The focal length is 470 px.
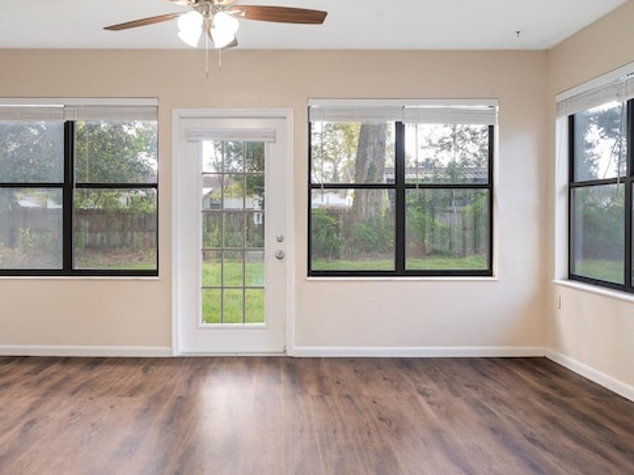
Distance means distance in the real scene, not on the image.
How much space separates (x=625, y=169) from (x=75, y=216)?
432 centimetres

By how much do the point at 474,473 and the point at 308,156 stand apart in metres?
2.69

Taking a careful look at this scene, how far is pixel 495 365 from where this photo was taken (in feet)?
13.0

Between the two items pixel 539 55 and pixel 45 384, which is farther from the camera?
pixel 539 55

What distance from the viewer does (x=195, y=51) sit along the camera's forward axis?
398 cm

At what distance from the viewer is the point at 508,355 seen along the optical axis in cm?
420

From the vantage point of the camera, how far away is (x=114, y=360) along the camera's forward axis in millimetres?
3864

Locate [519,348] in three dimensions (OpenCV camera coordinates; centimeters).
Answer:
(175, 97, 422)

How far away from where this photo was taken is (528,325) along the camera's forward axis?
424 centimetres

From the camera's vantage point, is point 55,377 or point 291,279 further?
point 291,279

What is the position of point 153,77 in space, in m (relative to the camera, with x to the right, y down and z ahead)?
(-1.41, -1.38, 3.95)

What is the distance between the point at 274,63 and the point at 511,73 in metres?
2.06

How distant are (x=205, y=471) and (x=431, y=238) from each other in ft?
9.18

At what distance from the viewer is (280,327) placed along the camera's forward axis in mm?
4124

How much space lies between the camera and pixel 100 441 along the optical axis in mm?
2455

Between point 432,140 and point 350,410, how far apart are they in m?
2.45

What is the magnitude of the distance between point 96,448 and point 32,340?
2050 millimetres

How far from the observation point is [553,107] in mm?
4125

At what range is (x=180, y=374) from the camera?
355 cm

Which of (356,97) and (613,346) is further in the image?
(356,97)

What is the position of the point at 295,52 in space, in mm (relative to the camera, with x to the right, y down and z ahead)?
(-193, -1591, 4021)
